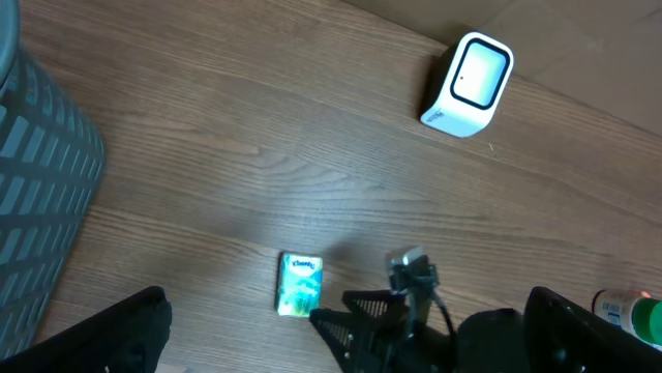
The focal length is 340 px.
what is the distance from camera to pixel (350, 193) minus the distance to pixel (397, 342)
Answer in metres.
0.179 metres
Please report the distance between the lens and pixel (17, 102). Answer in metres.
0.192 metres
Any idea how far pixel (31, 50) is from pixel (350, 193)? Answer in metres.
0.424 metres
